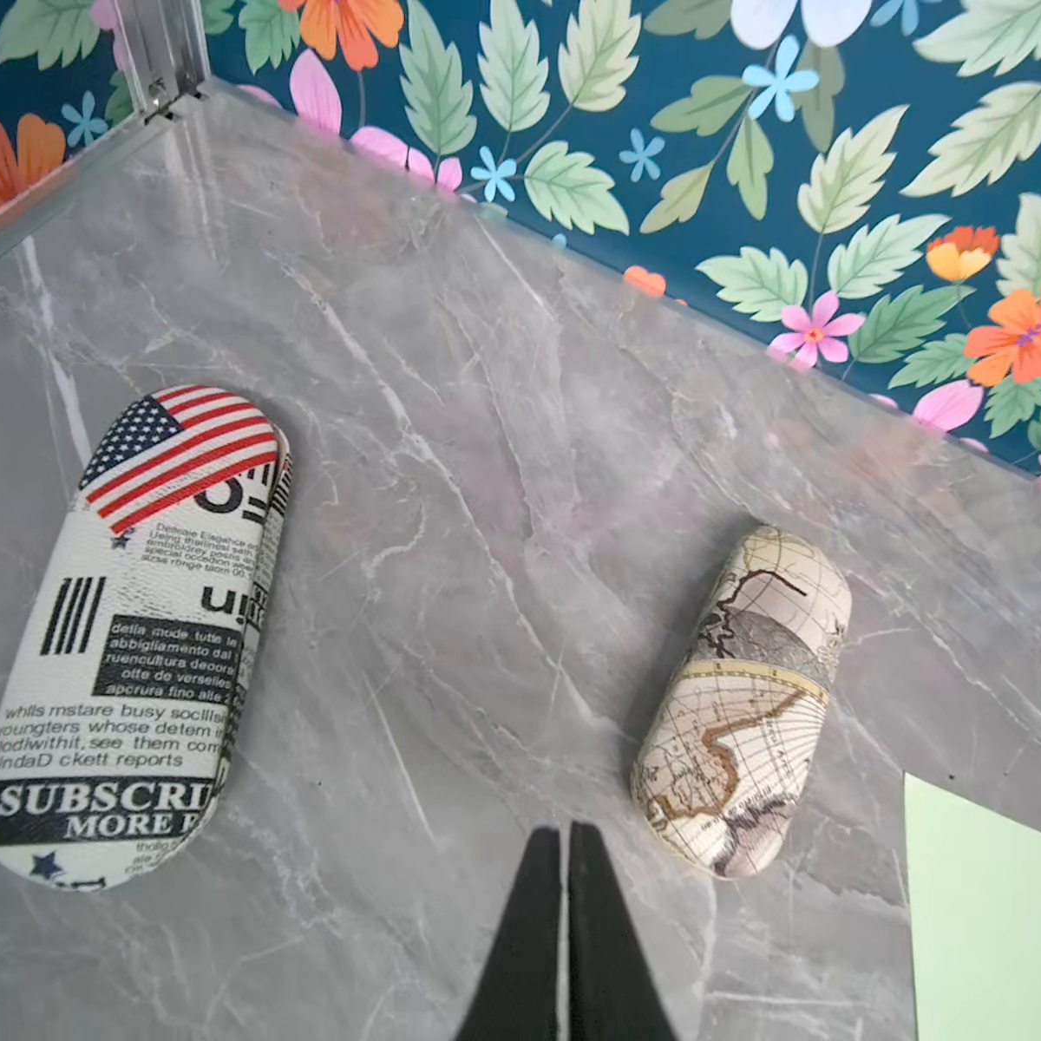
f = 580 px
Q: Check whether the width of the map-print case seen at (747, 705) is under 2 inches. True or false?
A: False
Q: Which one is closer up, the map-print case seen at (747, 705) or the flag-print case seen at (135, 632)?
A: The flag-print case
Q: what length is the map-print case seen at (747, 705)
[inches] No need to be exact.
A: Approximately 6 inches
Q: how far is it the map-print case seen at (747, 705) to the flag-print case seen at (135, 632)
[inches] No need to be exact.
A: Approximately 9 inches
